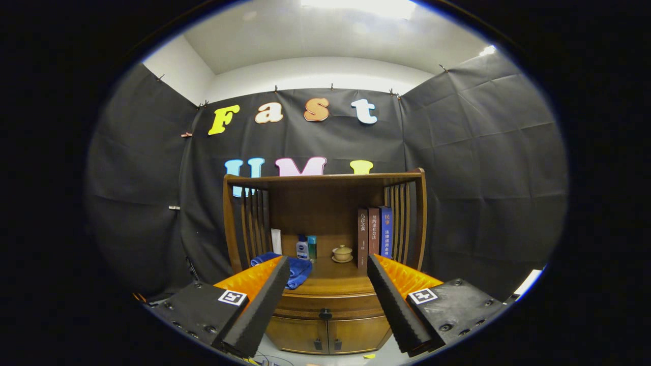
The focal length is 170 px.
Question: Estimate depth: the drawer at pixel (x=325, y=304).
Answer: 36.5 cm

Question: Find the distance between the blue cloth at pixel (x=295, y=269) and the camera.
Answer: 47.0 cm

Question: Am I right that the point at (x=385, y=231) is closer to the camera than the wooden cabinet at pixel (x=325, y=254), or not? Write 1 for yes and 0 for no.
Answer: 1

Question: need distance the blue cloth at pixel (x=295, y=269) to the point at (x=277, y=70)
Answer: 224.8 cm

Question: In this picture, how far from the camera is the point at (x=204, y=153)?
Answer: 107.3 cm

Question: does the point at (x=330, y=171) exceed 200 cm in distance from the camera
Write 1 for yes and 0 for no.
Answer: 0

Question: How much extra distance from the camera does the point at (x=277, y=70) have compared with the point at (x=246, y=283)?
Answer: 134.6 cm

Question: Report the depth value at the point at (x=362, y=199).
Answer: 74.9 cm

